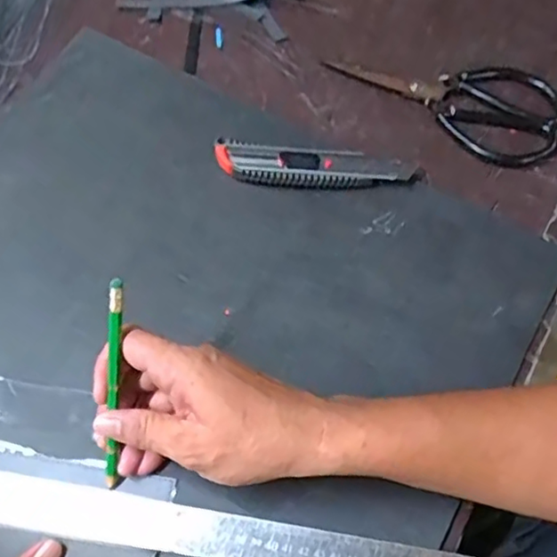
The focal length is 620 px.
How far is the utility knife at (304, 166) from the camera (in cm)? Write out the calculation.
Opposite edges: (215, 158), (420, 177)
Physical size across the line of sight ≈ 16.8 cm
Apparent size = √((420 − 215)² + (177 − 158)²) = 206 px
Depth = focal length × physical size / apparent size = 620 × 16.8 / 206 = 50.6 cm
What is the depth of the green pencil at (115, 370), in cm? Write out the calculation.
Opposite edges: (116, 277), (111, 488)
Physical size across the line of sight ≈ 12.5 cm
Apparent size = √((116 − 111)² + (488 − 277)²) = 211 px
Depth = focal length × physical size / apparent size = 620 × 12.5 / 211 = 36.7 cm
